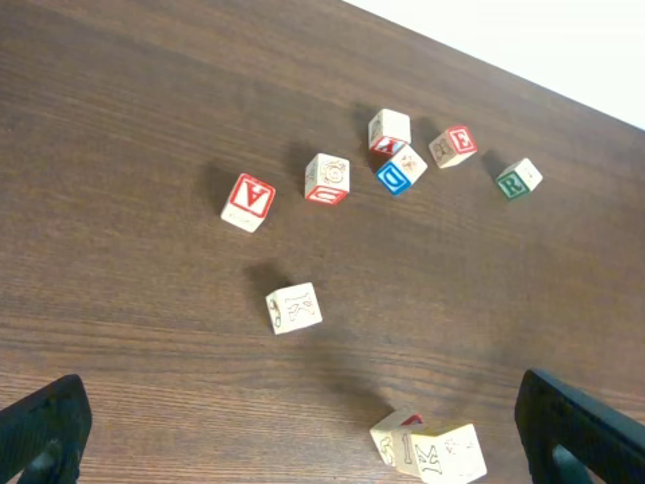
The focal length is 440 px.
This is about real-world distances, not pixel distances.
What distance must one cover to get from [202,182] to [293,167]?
8.6 cm

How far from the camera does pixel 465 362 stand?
1.327 ft

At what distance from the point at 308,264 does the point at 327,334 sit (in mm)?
60

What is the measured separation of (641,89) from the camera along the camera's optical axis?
60.9cm

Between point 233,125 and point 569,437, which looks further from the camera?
point 233,125

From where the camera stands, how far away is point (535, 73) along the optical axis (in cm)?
59.3

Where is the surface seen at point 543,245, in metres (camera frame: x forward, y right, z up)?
(0.502, 0.250, -0.004)

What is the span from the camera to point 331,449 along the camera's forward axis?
327 millimetres

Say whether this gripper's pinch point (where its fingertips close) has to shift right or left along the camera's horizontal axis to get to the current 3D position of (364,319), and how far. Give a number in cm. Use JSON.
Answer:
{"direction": "right", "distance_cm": 4.0}

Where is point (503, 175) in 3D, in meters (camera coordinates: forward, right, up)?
(0.492, 0.201, 0.074)

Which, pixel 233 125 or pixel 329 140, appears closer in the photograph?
pixel 233 125

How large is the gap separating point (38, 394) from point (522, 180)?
49.0 centimetres

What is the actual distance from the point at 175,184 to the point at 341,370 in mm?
200

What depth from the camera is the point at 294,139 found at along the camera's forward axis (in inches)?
16.02

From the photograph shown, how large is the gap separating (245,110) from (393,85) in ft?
0.599

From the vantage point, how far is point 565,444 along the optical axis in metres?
0.080

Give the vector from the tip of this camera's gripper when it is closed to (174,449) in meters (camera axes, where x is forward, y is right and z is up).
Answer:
(0.189, -0.094, -0.104)

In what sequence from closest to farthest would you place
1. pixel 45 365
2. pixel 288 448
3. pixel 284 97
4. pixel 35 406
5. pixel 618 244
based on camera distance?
pixel 35 406, pixel 45 365, pixel 288 448, pixel 284 97, pixel 618 244

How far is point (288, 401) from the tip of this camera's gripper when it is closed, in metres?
0.247

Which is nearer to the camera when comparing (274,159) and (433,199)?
(274,159)

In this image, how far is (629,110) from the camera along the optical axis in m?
0.651

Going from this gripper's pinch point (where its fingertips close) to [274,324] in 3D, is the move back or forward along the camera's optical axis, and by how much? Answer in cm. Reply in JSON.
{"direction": "forward", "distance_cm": 23.4}

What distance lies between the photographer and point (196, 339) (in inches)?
12.29

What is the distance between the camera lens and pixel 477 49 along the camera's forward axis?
1.831ft

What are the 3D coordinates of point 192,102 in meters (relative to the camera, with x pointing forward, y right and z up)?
(0.375, -0.113, 0.121)

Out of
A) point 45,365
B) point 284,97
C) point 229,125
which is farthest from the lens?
point 284,97

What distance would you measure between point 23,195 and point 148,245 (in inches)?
3.55
